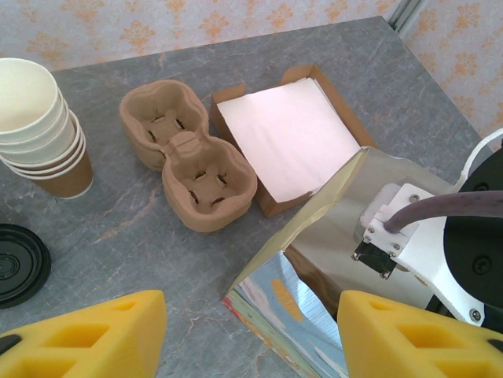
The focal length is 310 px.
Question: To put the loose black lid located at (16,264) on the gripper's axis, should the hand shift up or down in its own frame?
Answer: down

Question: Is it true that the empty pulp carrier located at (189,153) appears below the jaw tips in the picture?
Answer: no

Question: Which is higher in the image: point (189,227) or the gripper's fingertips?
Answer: point (189,227)

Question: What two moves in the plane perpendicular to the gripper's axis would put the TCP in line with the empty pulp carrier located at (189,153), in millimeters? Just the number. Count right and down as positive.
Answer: [-81, 59]

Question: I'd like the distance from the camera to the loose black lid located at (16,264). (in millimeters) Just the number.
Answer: 354

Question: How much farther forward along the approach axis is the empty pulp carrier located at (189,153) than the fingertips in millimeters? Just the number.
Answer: 304

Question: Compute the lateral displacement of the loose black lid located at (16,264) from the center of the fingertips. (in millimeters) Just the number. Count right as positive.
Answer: -272

